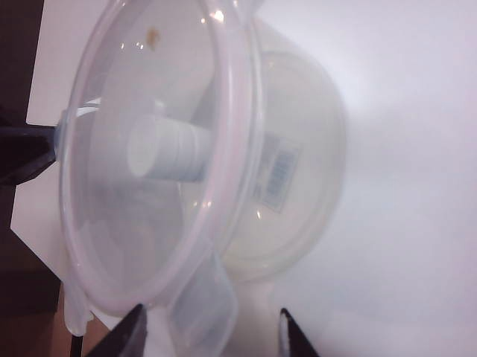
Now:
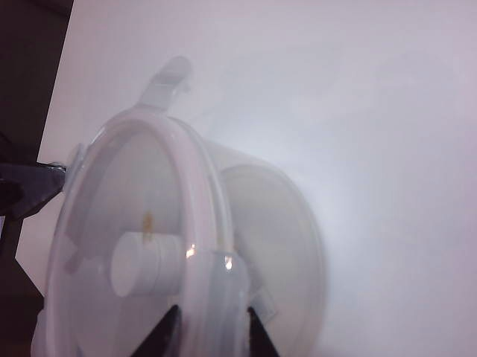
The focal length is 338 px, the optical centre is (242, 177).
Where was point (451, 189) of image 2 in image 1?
[464, 107]
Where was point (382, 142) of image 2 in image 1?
[392, 67]
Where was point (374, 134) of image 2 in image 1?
[384, 60]
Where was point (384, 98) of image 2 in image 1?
[394, 21]
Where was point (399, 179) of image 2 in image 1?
[410, 103]
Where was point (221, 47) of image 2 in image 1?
out of view
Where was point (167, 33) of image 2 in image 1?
out of view
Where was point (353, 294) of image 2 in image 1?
[362, 222]
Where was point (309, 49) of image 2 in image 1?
out of view
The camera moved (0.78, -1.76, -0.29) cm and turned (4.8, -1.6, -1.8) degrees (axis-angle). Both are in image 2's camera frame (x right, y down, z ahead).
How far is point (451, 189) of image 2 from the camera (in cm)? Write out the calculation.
Match in image 1: (464, 107)
Lens distortion: small
With the camera's turn undone = (464, 107) rotated by (-4.8, 1.6, 1.8) degrees = (476, 142)
Parallax in y = 142 - 189 = -47 px
Pixels from centre = 142 - 177 = -35 px
Depth = (focal length * move down - pixels from centre * move ahead) / parallax = (338 * (-1.76) - (-35) * (-0.29)) / (-47) = (-594.88 - 10.15) / (-47) = -605.03 / (-47) = 12.9 cm
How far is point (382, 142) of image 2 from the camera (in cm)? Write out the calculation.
Match in image 1: (392, 67)
Lens distortion: small
With the camera's turn undone = (392, 67) rotated by (-4.8, 1.6, 1.8) degrees = (403, 101)
Parallax in y = 101 - 142 = -41 px
Pixels from centre = 101 - 177 = -76 px
Depth = (focal length * move down - pixels from centre * move ahead) / parallax = (338 * (-1.76) - (-76) * (-0.29)) / (-41) = (-594.88 - 22.04) / (-41) = -616.92 / (-41) = 15.0 cm
